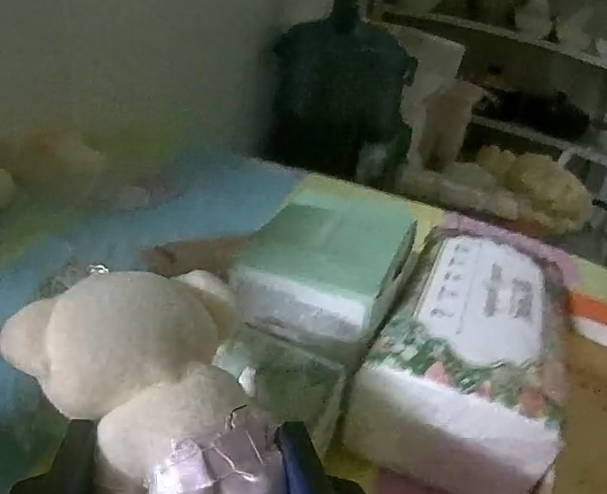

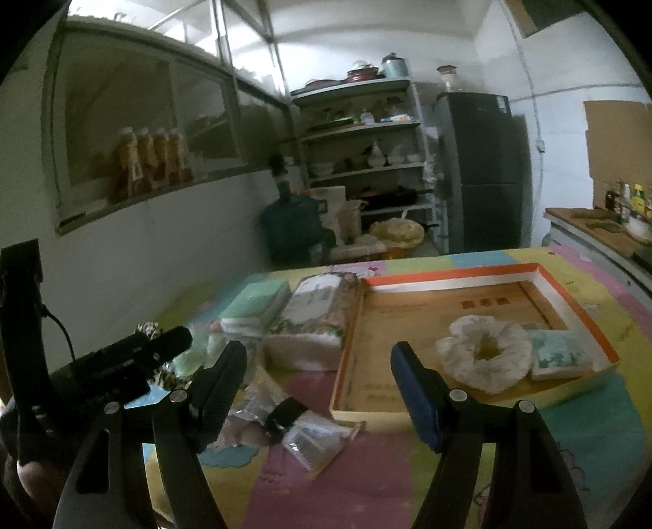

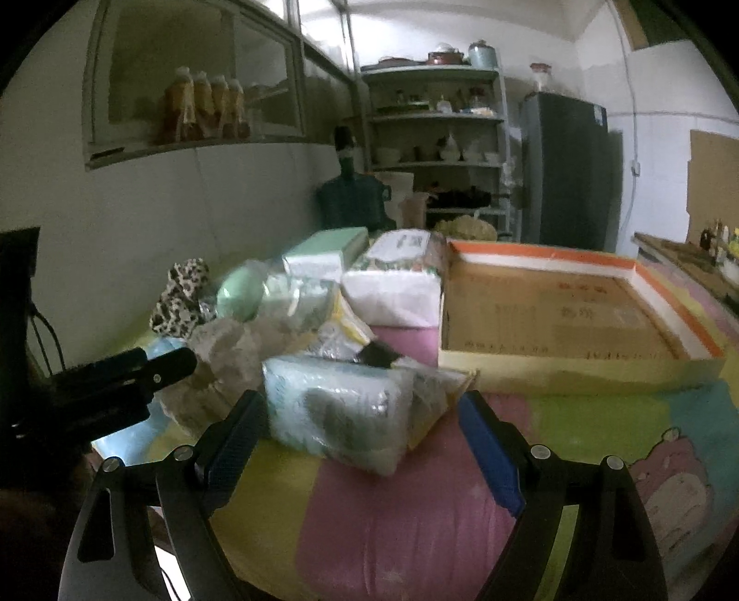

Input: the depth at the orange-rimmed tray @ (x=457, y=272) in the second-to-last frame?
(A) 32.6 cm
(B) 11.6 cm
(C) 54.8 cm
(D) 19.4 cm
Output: A
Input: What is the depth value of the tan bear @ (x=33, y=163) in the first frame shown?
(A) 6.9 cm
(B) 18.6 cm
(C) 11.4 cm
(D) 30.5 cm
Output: B
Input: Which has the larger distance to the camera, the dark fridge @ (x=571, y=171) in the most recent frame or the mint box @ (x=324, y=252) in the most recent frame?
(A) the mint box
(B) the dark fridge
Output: B
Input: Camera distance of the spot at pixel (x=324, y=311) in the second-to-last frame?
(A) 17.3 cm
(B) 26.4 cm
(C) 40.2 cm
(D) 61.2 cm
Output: B
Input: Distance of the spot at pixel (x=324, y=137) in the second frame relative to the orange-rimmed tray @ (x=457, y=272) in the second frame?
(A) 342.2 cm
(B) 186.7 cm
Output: B
